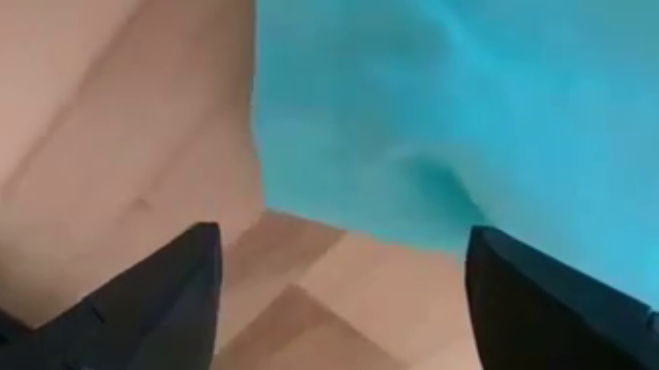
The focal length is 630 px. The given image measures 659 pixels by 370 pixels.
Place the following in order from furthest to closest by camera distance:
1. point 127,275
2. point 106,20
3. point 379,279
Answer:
1. point 379,279
2. point 106,20
3. point 127,275

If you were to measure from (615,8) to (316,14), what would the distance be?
67 mm

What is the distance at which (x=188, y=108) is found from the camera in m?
0.153

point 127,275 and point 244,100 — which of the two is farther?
point 244,100

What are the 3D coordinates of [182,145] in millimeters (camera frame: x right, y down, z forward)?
(-38, -10, 157)

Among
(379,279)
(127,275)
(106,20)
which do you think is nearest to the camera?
(127,275)

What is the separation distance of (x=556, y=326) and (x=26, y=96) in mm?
126

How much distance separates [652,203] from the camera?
0.167m

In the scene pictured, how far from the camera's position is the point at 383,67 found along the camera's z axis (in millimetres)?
146

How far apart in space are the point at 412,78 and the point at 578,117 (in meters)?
0.042

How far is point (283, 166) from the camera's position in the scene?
161mm

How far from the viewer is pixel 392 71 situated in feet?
0.481

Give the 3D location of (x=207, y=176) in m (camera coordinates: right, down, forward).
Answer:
(-0.032, -0.002, 0.162)

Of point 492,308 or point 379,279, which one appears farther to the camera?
point 379,279

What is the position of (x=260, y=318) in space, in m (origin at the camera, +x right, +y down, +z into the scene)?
(-0.021, 0.039, 0.185)

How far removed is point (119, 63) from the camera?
0.477ft

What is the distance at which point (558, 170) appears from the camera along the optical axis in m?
0.159

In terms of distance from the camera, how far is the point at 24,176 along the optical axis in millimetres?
154

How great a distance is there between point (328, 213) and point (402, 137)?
30 millimetres

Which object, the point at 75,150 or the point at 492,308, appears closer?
the point at 492,308

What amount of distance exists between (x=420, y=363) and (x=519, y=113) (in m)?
0.088

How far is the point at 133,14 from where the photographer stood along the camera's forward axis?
141 mm

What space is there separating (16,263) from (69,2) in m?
0.074
